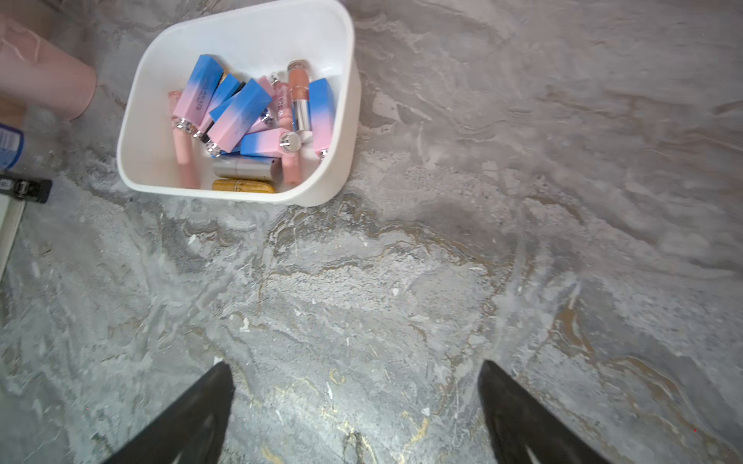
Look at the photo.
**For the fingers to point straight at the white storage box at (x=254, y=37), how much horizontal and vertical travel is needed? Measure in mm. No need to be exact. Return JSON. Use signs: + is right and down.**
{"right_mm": -109, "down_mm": -133}

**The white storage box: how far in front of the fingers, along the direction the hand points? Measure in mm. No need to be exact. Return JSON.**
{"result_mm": 261}

